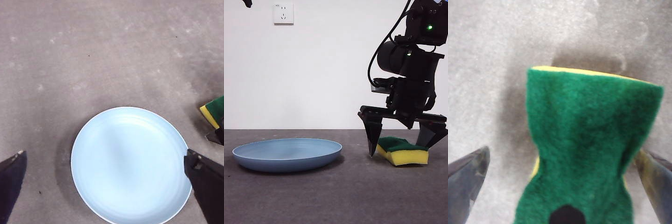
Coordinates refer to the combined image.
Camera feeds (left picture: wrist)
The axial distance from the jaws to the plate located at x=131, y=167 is 22.9 centimetres.
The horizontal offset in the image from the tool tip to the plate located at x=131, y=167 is 4.3 centimetres to the right.
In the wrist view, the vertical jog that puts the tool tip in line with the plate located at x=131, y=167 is 16.1 centimetres down.
